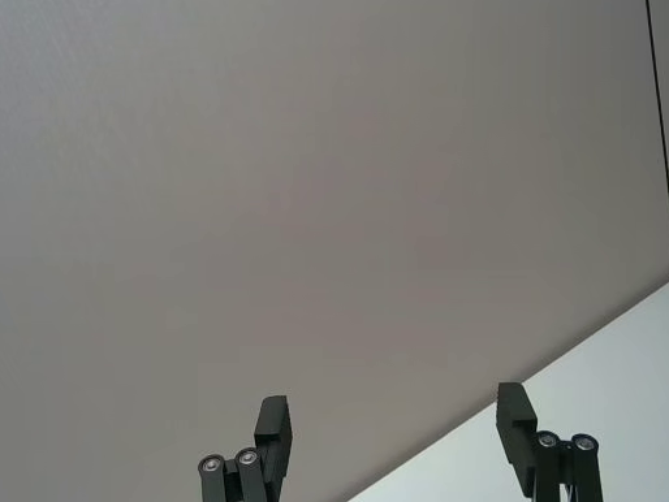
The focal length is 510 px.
What distance separates the spot at pixel (68, 415) from the camera?
(A) 0.054 m (B) 0.095 m (C) 0.168 m (D) 0.296 m
D

What is the depth value of the spot at pixel (367, 277)?
(A) 0.368 m (B) 0.678 m
A

What is the Euclidean distance between the spot at pixel (596, 337) and the spot at pixel (650, 319)?
(A) 0.114 m (B) 0.058 m
B

how far is it the spot at pixel (512, 264) to the spot at pixel (408, 437)
(A) 0.167 m (B) 0.357 m
A

Estimate the camera's range to the spot at pixel (596, 337).
(A) 1.016 m (B) 0.473 m
B

If I'm looking through this camera, how far away is the spot at pixel (408, 437)?
(A) 0.920 m (B) 0.270 m (C) 0.406 m (D) 0.612 m
C

What's the depth of the spot at pixel (512, 264) in this frame?
(A) 0.431 m (B) 2.698 m (C) 1.464 m (D) 0.794 m
A

Could you estimate how far the spot at pixel (650, 319) is from the camera?
(A) 0.752 m (B) 0.477 m
B

